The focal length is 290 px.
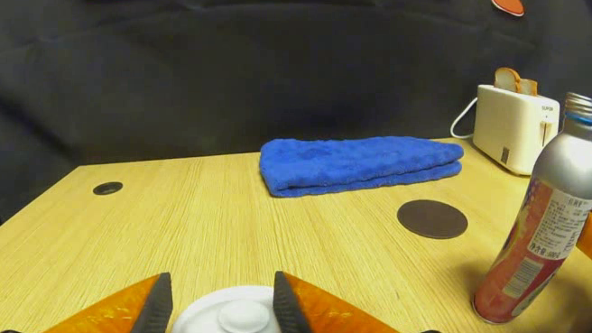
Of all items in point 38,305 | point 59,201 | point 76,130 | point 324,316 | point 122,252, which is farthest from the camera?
point 76,130

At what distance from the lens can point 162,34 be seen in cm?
42.8

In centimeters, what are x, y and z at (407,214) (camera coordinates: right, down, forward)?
(15.0, 6.9, 35.9)

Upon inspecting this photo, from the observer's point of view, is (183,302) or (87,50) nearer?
(183,302)

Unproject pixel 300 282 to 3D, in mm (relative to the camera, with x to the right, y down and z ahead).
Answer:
(5, 68, 141)

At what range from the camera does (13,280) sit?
0.557 feet

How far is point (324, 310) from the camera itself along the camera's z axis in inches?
4.40

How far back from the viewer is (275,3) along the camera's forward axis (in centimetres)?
42.5

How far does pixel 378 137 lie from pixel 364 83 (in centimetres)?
12.9

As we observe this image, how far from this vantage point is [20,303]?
0.475 feet

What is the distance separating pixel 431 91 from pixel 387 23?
188 millimetres

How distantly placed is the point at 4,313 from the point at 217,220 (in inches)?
11.06

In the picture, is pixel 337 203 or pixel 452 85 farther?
pixel 452 85

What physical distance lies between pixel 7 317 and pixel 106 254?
14.4cm

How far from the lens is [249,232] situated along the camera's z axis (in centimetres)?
32.3

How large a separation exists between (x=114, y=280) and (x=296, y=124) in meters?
0.446

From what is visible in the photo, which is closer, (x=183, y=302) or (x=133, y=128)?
(x=183, y=302)

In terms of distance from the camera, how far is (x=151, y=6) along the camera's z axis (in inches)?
15.48

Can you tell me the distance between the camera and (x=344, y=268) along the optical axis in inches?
10.37

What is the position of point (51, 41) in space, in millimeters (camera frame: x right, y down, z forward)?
(-445, -283, 355)

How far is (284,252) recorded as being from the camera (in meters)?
0.289

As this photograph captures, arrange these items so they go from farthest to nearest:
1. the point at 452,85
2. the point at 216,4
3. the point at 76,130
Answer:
the point at 452,85, the point at 76,130, the point at 216,4

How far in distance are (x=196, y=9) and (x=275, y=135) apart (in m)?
0.315
